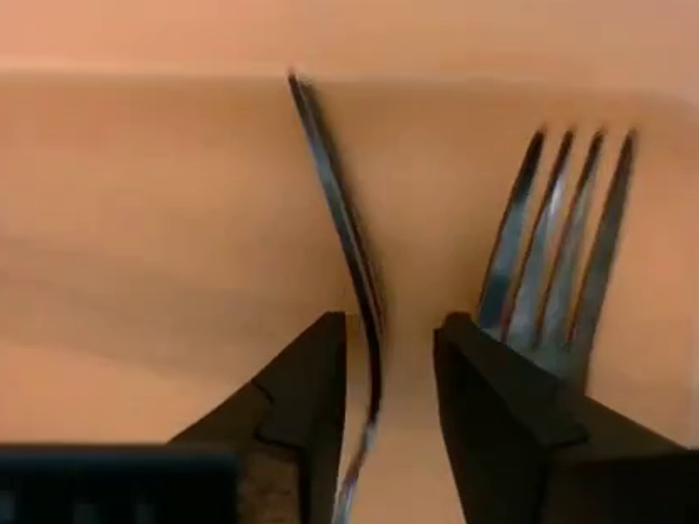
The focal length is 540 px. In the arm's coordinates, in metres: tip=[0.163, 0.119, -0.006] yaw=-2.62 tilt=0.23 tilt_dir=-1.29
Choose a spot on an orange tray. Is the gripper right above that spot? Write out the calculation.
Orange tray: at (46, 241)
Going straight down, the gripper lands at: (389, 335)
Offset right in the image: about -0.067 m
Offset up in the image: about 0.019 m
Image right, in the arm's axes = (cos(yaw), sin(yaw)) = (cos(-2.62), sin(-2.62)) = (-0.867, -0.498)
Image up, in the arm's axes = (-sin(yaw), cos(yaw)) = (0.498, -0.867)
Move = offset right * image right + offset up * image up = -0.067 * (-0.867, -0.498) + 0.019 * (0.498, -0.867) = (0.068, 0.017) m
Target = tip + move = (0.163, 0.119) + (0.068, 0.017) = (0.231, 0.136) m
Length of the move = sqrt(0.068^2 + 0.017^2) = 0.070 m
Lined up (within 0.02 m)? 0.070 >= 0.02, so no
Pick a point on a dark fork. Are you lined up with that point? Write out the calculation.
Dark fork: at (349, 258)
Going straight down, the gripper lands at: (389, 335)
Offset right in the image: about -0.008 m
Offset up in the image: about 0.016 m
Image right, in the arm's axes = (cos(yaw), sin(yaw)) = (cos(-2.62), sin(-2.62)) = (-0.867, -0.498)
Image up, in the arm's axes = (-sin(yaw), cos(yaw)) = (0.498, -0.867)
Move = offset right * image right + offset up * image up = -0.008 * (-0.867, -0.498) + 0.016 * (0.498, -0.867) = (0.015, -0.010) m
Target = tip + move = (0.163, 0.119) + (0.015, -0.010) = (0.178, 0.109) m
Length of the move = sqrt(0.015^2 + (-0.010)^2) = 0.018 m
Lined up (within 0.02 m)? 0.018 < 0.02, so yes
